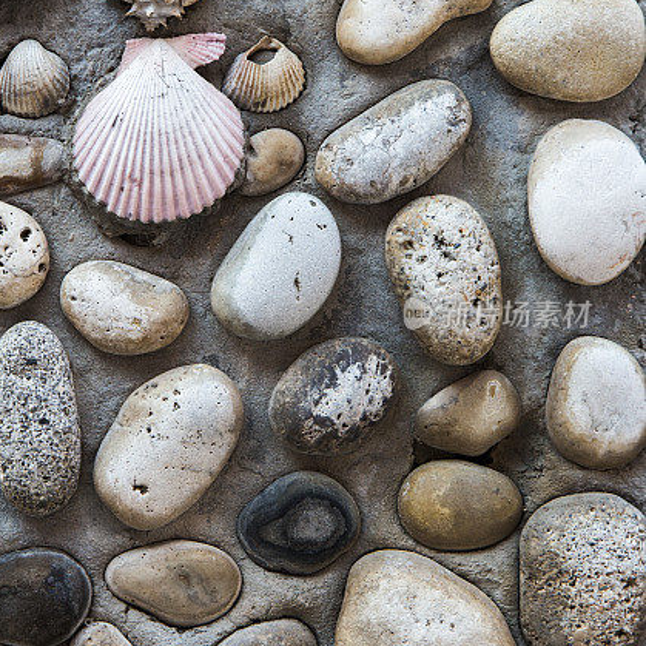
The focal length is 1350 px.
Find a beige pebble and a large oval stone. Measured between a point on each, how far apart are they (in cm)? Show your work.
Beige pebble: at (409, 0), depth: about 47.4 cm
Large oval stone: at (34, 420), depth: about 47.7 cm
Gap across the image: about 19.8 cm
Depth gap = 47.7 - 47.4 = 0.3 cm
Straight-line distance = sqrt(gap across the image^2 + depth gap^2) = sqrt(19.8^2 + 0.3^2) = 19.8 cm
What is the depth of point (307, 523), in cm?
48.1
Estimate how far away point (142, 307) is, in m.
0.479
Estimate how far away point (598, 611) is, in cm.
46.9
